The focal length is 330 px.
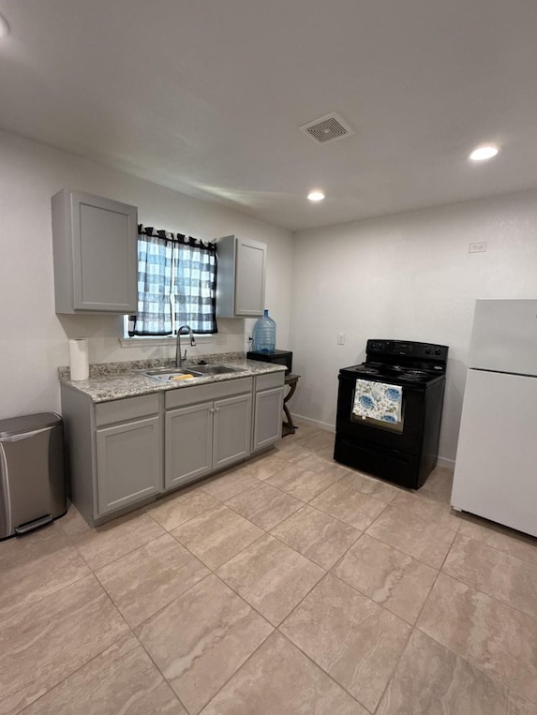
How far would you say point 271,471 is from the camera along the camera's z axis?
2958 mm

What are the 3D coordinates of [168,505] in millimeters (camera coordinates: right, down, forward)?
(-740, 1087, 2392)

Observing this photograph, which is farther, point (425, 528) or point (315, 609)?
point (425, 528)

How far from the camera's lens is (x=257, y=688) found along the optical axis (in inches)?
50.5

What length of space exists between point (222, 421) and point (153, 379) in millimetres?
660

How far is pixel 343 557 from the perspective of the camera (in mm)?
1984

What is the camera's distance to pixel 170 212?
2.87 metres

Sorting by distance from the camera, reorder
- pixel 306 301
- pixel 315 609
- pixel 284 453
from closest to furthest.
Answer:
pixel 315 609
pixel 284 453
pixel 306 301

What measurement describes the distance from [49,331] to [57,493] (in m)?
1.11

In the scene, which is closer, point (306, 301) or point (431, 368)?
point (431, 368)

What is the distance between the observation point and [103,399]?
1929 millimetres

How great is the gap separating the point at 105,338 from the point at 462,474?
9.54ft

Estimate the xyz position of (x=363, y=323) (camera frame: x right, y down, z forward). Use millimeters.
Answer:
(1067, -384, 3714)

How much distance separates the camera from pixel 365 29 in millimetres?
1210

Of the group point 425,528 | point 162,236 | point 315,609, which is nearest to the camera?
point 315,609

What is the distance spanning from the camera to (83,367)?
2326mm

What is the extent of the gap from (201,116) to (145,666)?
2644 mm

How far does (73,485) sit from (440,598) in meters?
2.35

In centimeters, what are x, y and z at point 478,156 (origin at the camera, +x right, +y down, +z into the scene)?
(136, -131, 214)

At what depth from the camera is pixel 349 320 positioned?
3825mm

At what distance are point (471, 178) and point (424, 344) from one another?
1.43 metres

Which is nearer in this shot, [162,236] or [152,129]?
[152,129]

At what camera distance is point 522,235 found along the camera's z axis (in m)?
2.73
